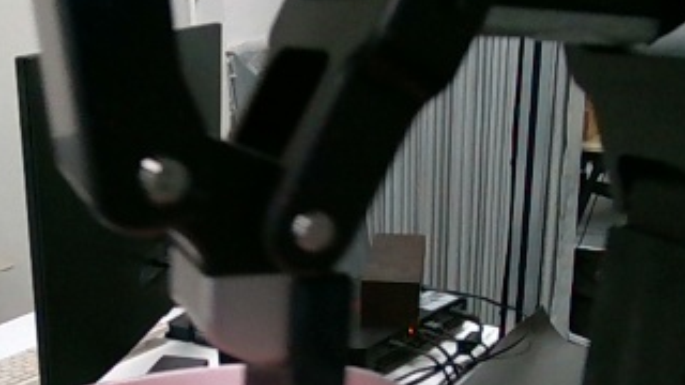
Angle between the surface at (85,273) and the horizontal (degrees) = 87
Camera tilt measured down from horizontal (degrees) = 15
